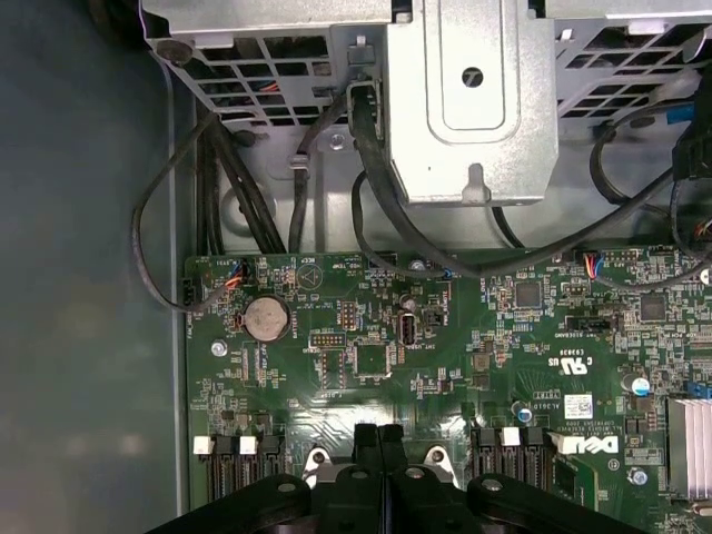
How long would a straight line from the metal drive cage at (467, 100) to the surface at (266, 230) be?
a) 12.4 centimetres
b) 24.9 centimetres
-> a
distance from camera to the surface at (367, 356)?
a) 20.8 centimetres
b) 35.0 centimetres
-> a
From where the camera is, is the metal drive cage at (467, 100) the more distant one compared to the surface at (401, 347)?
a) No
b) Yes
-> a
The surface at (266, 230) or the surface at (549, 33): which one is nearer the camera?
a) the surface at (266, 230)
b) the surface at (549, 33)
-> b
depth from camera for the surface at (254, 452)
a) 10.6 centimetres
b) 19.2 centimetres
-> b
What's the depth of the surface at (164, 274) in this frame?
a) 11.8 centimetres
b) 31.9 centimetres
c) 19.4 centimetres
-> c
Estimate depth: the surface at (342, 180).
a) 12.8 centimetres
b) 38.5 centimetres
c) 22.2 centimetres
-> c
